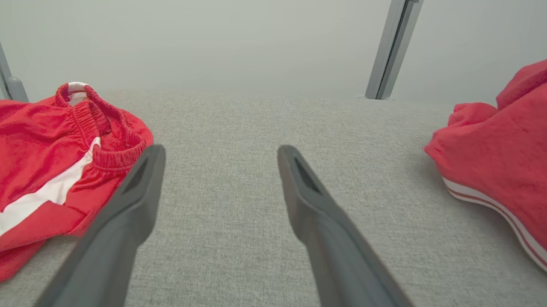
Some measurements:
i need the depth for pixel [521, 292]
A rough figure will do. Say it as you would aloud.
two hundred twenty-two millimetres
From where the camera is, is pixel [458, 0] the more distant one compared to pixel [348, 159]?
yes
How far away does pixel [281, 8] sit from the point where this was shot? A rough figure will do. Say it as you would aloud.
six hundred fifty-three millimetres
I'm trying to tell which is farther from the camera, pixel [535, 259] or pixel [253, 5].
pixel [253, 5]
160 millimetres — is pixel [228, 268] closer than that to the camera?
no
